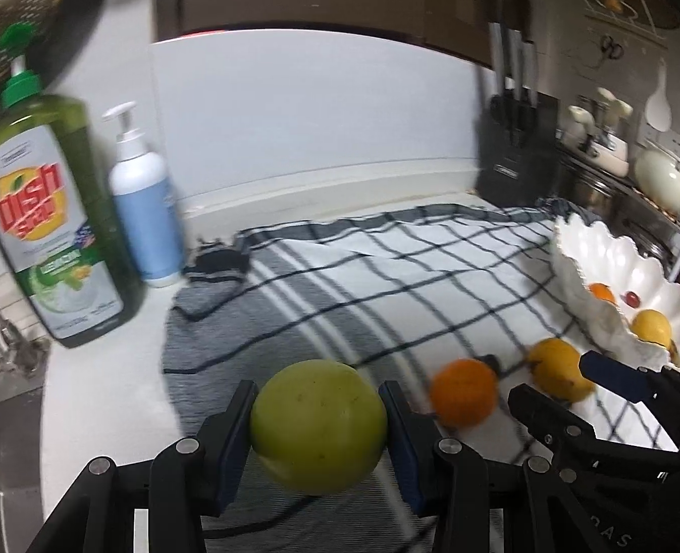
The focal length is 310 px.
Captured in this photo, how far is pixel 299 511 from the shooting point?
0.444 feet

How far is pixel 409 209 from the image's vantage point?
0.420m

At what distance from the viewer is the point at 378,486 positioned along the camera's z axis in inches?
5.98

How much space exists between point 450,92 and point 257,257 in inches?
15.82

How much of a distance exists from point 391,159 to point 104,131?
1.260 feet

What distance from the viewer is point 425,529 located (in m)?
0.129

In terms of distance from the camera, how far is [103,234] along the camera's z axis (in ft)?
0.646

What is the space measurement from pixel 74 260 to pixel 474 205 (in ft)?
1.802

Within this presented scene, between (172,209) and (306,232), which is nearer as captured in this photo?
(172,209)

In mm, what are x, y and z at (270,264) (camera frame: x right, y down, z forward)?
(-73, -13, 322)

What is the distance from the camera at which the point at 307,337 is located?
0.245 meters

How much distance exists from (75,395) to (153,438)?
0.311ft

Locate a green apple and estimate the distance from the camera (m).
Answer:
[318, 425], 0.080 m

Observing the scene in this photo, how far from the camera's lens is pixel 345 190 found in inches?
16.27

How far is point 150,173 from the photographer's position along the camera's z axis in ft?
0.733

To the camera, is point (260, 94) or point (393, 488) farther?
point (260, 94)

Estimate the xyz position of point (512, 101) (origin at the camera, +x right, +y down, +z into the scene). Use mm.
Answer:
(276, -285, 383)

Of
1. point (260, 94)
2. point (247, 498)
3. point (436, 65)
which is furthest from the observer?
point (436, 65)
